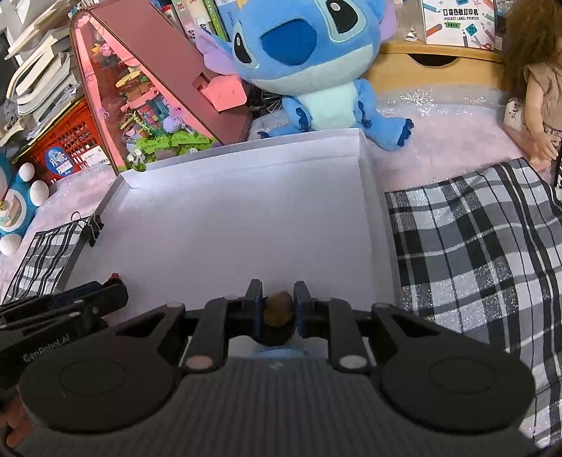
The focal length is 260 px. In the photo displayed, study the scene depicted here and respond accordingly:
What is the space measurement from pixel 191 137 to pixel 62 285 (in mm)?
220

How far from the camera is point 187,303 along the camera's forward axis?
0.632 ft

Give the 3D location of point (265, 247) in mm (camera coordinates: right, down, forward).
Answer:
(-12, 15, 208)

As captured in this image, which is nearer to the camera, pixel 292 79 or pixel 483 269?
pixel 483 269

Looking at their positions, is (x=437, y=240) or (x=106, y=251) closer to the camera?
(x=437, y=240)

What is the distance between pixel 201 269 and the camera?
209mm

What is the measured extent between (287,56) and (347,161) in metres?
0.113

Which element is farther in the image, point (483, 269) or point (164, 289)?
point (164, 289)

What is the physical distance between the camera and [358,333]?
0.230 feet

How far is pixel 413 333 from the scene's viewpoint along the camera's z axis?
0.234 feet

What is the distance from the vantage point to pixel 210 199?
25.6cm

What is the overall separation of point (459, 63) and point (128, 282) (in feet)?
1.535

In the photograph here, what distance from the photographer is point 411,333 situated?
0.072 meters

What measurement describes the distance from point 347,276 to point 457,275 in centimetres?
8.1

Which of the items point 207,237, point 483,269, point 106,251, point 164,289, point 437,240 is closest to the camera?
point 483,269

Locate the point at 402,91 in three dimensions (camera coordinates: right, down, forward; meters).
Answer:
(0.158, -0.176, 0.283)

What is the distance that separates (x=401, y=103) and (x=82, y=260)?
0.428 meters

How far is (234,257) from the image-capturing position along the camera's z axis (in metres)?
0.209

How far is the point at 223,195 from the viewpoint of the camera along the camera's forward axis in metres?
0.256

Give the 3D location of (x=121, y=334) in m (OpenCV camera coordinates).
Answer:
(-0.048, 0.032, 0.065)

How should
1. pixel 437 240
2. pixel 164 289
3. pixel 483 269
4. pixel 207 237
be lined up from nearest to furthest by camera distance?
pixel 483 269 < pixel 437 240 < pixel 164 289 < pixel 207 237

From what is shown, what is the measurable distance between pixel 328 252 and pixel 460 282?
10.0 centimetres

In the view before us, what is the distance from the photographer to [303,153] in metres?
0.253
